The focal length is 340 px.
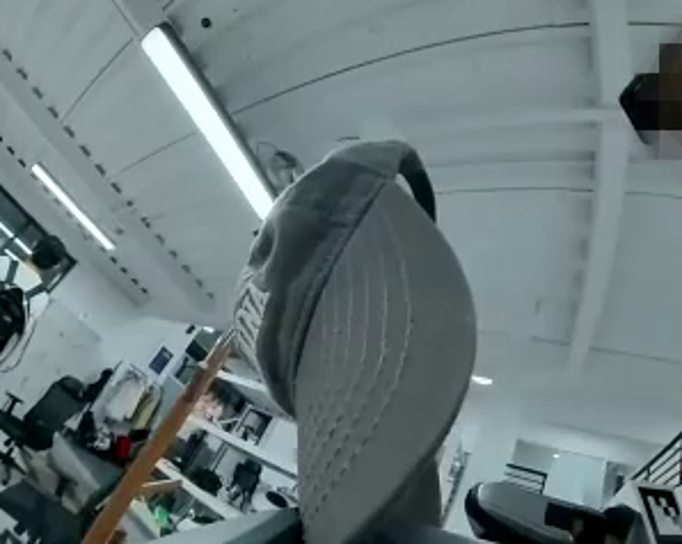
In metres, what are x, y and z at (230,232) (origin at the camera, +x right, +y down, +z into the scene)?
(-0.948, -0.365, 2.928)

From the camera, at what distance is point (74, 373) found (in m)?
3.856

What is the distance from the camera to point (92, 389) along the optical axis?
4204 millimetres

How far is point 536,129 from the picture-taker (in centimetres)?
144.3

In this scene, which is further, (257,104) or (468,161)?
(257,104)

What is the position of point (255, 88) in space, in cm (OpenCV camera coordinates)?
(-45.0, -103.7, 184.2)

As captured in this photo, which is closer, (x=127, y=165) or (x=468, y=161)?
(x=468, y=161)

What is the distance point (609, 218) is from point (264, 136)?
183.7 centimetres

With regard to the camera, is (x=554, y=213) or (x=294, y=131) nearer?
(x=554, y=213)

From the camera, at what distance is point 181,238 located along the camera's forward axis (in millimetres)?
3311

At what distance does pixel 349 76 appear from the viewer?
162.4cm

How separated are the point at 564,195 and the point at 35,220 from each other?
594.1 centimetres

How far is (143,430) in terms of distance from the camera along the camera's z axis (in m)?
4.558

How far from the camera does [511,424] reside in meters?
1.969

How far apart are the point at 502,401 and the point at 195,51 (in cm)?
283.3

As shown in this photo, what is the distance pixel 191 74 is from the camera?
1.457m

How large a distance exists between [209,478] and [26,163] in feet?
14.299
